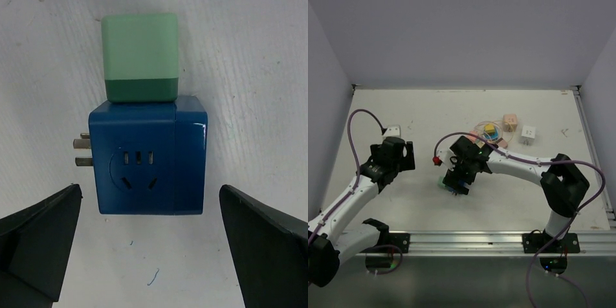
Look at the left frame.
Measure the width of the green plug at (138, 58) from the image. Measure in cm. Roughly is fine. 4 cm
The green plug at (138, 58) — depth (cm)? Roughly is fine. 13 cm
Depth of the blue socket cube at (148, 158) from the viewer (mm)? 129 mm
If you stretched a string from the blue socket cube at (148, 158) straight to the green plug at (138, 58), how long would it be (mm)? 53 mm
